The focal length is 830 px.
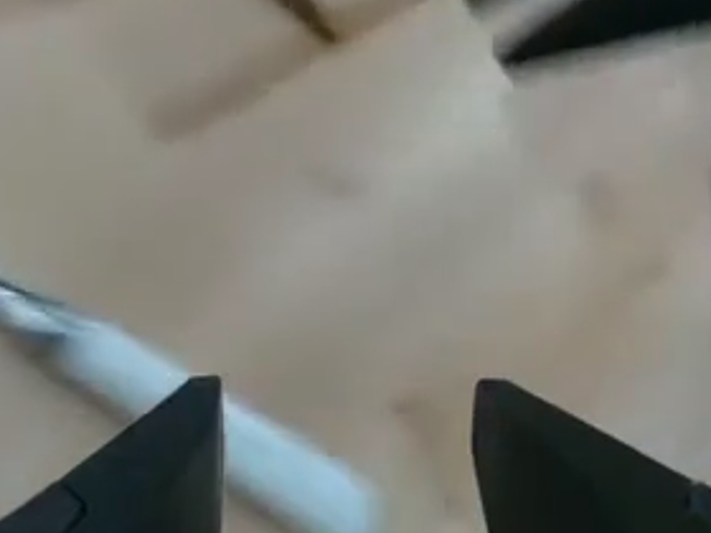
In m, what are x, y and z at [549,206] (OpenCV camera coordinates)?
(0.069, -0.021, 0.304)

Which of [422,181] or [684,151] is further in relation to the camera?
[684,151]

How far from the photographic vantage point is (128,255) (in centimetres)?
18.5

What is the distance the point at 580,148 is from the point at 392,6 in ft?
0.326

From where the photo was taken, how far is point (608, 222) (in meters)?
0.327

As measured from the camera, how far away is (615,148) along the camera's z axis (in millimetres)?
350

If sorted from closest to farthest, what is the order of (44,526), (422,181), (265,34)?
1. (44,526)
2. (265,34)
3. (422,181)

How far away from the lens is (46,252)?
0.173 m

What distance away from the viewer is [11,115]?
0.177 m

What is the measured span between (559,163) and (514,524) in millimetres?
242

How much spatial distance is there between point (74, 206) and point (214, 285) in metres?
0.039

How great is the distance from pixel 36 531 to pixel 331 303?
16.0 centimetres

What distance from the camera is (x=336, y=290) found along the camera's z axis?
224 millimetres

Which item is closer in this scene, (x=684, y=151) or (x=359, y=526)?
(x=359, y=526)

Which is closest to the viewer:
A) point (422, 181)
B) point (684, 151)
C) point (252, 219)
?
point (252, 219)

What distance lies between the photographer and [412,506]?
0.218m

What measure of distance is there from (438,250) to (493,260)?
0.084 feet

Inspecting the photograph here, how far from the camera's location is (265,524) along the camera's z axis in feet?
0.615

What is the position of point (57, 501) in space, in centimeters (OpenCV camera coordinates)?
(-2.6, 2.0, 6.8)

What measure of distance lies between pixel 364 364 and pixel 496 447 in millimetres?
125

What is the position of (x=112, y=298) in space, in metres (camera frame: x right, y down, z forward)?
(-0.054, 0.007, 0.180)

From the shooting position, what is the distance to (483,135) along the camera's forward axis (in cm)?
29.2

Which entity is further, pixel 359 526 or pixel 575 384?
pixel 575 384
